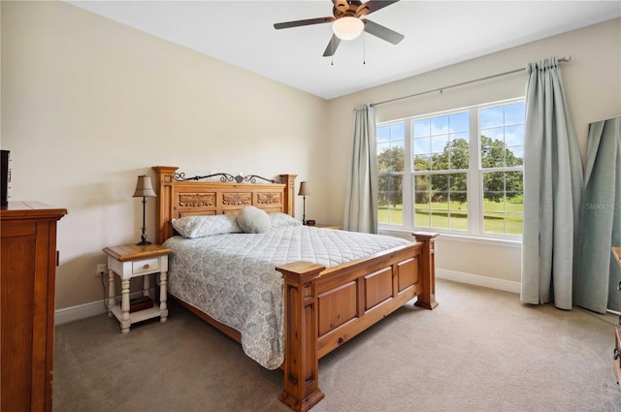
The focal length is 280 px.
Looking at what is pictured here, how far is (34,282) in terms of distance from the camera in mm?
1006

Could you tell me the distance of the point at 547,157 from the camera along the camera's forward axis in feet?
9.82

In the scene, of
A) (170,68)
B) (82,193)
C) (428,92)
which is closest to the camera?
(82,193)

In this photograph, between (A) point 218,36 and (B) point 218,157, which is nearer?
(A) point 218,36

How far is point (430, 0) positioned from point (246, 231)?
114 inches

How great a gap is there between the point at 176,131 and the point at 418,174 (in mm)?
3364

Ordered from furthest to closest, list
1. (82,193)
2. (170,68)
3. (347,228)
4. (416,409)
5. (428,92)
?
1. (347,228)
2. (428,92)
3. (170,68)
4. (82,193)
5. (416,409)

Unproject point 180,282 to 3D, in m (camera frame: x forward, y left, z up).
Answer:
(2.59, 1.18, -0.70)

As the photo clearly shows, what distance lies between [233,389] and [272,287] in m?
0.67

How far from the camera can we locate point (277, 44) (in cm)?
327

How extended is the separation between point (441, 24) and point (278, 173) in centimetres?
280

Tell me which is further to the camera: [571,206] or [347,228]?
[347,228]

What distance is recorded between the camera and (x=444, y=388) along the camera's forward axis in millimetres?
1732

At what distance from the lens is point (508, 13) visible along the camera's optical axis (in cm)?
272

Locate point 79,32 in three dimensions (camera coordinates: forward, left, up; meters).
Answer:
(2.64, 2.16, 1.62)

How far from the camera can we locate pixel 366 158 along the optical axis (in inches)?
179

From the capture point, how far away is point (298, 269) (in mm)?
1560

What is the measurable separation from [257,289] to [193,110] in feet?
8.50

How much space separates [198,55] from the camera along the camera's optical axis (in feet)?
11.4

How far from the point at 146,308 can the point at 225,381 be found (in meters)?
1.36

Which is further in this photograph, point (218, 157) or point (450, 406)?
point (218, 157)

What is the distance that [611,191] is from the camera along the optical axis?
8.82 ft

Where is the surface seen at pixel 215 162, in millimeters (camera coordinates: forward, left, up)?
(3684, 1232, 569)
